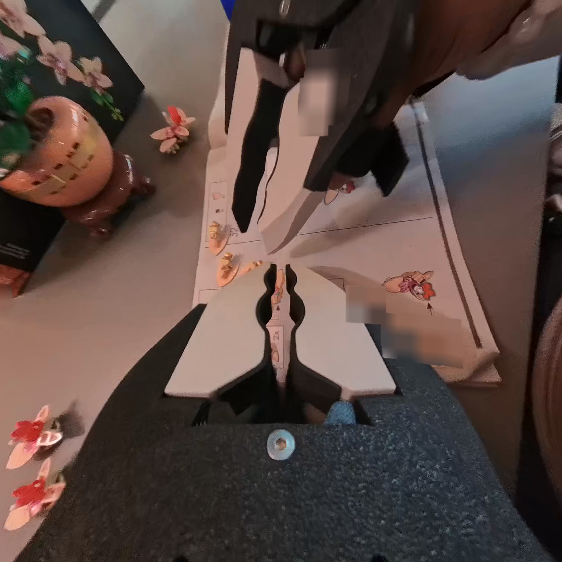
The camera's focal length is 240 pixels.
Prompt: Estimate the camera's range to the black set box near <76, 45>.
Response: The camera is separated from the black set box near <76, 45> by 0.212 m.

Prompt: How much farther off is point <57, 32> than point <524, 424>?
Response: The camera's distance to point <57, 32> is greater than its distance to point <524, 424> by 0.087 m.

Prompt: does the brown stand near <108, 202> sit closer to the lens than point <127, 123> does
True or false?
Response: true

